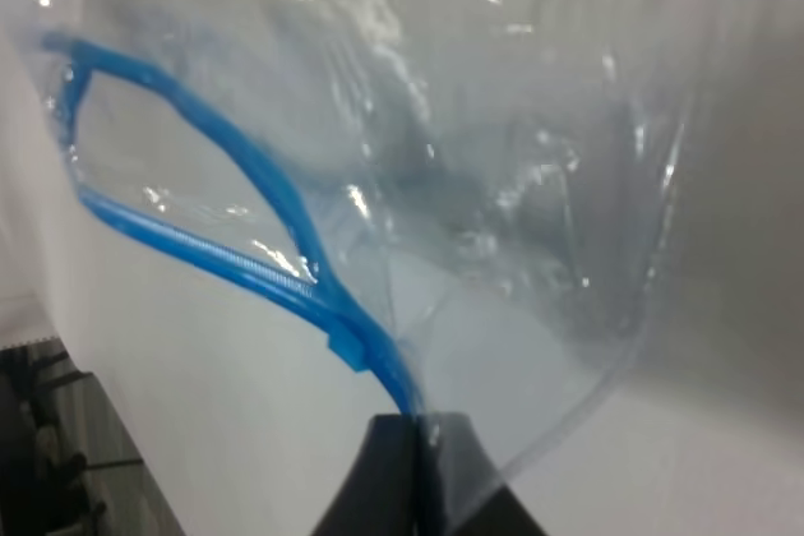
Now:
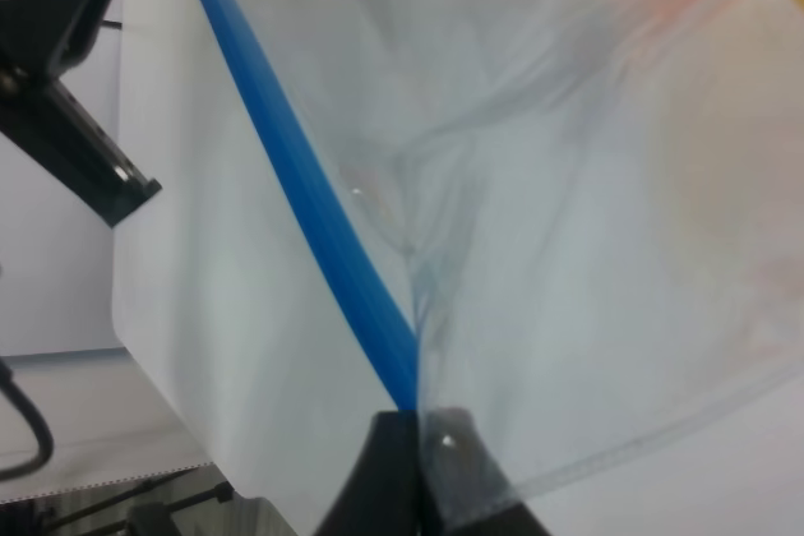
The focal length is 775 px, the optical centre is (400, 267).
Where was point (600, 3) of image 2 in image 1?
out of view
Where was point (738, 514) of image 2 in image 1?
[563, 475]
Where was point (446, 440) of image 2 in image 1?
on the gripper
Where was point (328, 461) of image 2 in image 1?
[133, 337]
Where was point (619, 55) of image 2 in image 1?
out of view
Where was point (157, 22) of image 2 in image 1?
out of view
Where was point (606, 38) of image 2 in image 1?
out of view
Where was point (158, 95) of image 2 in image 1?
out of view
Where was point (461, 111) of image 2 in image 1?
out of view
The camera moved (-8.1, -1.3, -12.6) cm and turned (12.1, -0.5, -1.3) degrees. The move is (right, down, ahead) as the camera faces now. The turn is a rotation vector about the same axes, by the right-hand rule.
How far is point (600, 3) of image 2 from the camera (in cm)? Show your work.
Same point in image 1: out of view, so can't triangulate
Depth by eye ≈ 29.5 cm
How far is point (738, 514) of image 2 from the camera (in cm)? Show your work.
Same point in image 1: (563, 475)
Lens distortion: small
Corrected for the turn = (563, 475) rotated by (-12.1, 0.5, 1.3) degrees = (577, 669)
Shift in x = 577 - 738 = -161 px
Pixels from centre = 577 - 400 = 177 px
Depth = (focal length * move right - pixels from centre * move ahead) / shift = (775 * (-8.1) - 177 * (-12.6)) / (-161) = (-6277.5 - (-2230.2)) / (-161) = -4047.3 / (-161) = 25.1 cm
